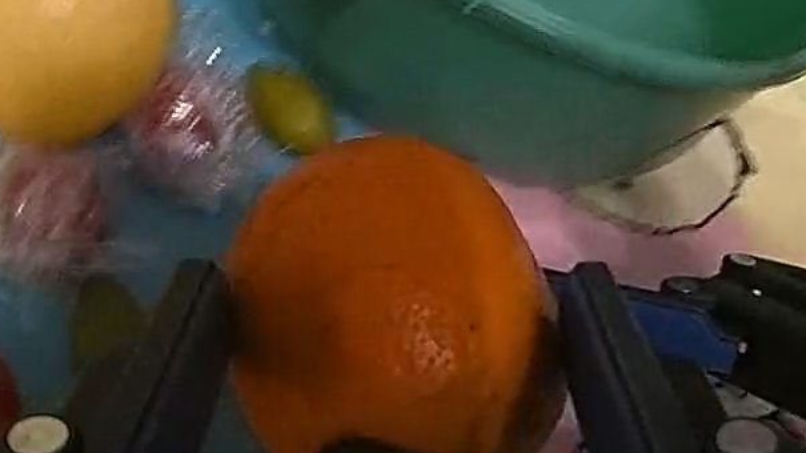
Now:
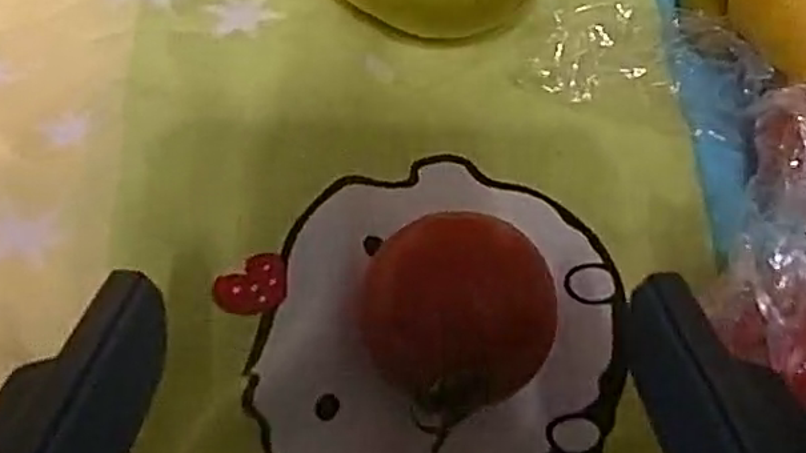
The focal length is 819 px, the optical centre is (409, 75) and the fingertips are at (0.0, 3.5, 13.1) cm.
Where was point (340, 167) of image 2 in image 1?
out of view
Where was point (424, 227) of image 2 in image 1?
out of view
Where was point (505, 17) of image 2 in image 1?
out of view
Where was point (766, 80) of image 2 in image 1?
[1, 139]
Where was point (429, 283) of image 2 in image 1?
out of view
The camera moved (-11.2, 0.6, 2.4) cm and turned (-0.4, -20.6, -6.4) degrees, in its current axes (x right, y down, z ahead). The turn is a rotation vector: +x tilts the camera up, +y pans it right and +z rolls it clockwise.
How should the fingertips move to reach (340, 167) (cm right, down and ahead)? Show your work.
Match in image 1: out of view, so can't triangulate
Depth ≈ 15.6 cm
Right of the camera = (x - centre x) × depth / focal length = (340 - 409) × 15.6 / 819 = -1.3 cm
Down from the camera = (y - centre y) × depth / focal length = (167 - 75) × 15.6 / 819 = 1.8 cm
From the fingertips = (right, down, depth) - fingertips = (-1.3, 1.8, 15.6) - (0.0, 3.5, 13.1) = (-1.3, -1.7, 2.5) cm
Is that point where the fingertips would close? no
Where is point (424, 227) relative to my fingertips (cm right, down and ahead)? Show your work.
Match in image 1: out of view, so can't triangulate
Depth ≈ 13.1 cm
Right of the camera = (x - centre x) × depth / focal length = (424 - 409) × 13.1 / 819 = 0.2 cm
Down from the camera = (y - centre y) × depth / focal length = (227 - 75) × 13.1 / 819 = 2.4 cm
From the fingertips = (right, down, depth) - fingertips = (0.2, 2.4, 13.1) - (0.0, 3.5, 13.1) = (0.2, -1.1, 0.0) cm
Is that point where the fingertips would close? yes
